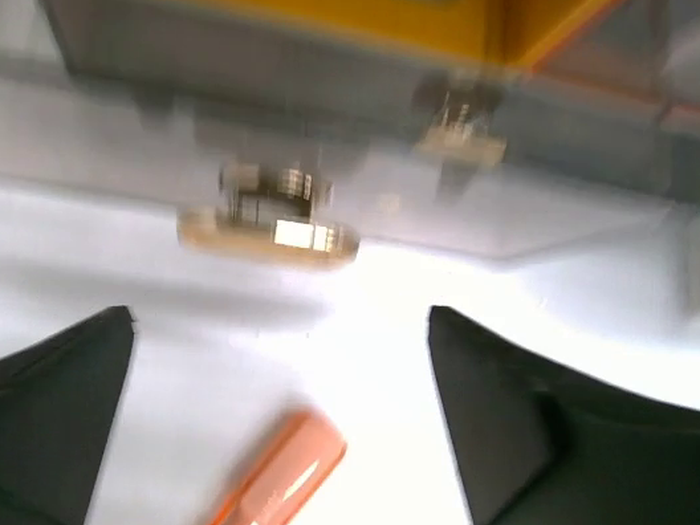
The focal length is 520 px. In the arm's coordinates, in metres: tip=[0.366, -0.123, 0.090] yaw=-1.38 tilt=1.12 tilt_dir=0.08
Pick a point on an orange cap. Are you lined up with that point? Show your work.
Orange cap: pixel (267, 505)
Going straight down, the gripper lands at: (246, 337)
Offset right in the image ≈ 0.008 m
Offset up in the image ≈ -0.068 m
Image right, in the arm's axes = (cos(yaw), sin(yaw)) = (cos(-1.38), sin(-1.38)) = (0.190, -0.982)
Image up, in the arm's axes = (-sin(yaw), cos(yaw)) = (0.982, 0.190)
Move = offset right × image right + offset up × image up = 0.008 × (0.190, -0.982) + (-0.068) × (0.982, 0.190) = (-0.065, -0.021) m
Target = tip + move = (0.366, -0.123) + (-0.065, -0.021) = (0.301, -0.144) m
Length of the move = √((-0.065)² + (-0.021)²) = 0.068 m
Lined up (within 0.02 m)? 0.068 ≥ 0.02, so no
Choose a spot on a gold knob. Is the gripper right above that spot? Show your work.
Gold knob: pixel (267, 231)
Going straight down, the gripper lands at: (246, 337)
Offset right in the image ≈ -0.009 m (as if seen from straight overhead; perspective puts the point's pixel right of the landing spot)
Offset up in the image ≈ 0.012 m
Image right, in the arm's axes = (cos(yaw), sin(yaw)) = (cos(-1.38), sin(-1.38)) = (0.190, -0.982)
Image up, in the arm's axes = (-sin(yaw), cos(yaw)) = (0.982, 0.190)
Move = offset right × image right + offset up × image up = -0.009 × (0.190, -0.982) + 0.012 × (0.982, 0.190) = (0.010, 0.011) m
Target = tip + move = (0.366, -0.123) + (0.010, 0.011) = (0.376, -0.112) m
Length of the move = √(0.010² + 0.011²) = 0.015 m
Lined up (within 0.02 m)? 0.015 < 0.02, so yes
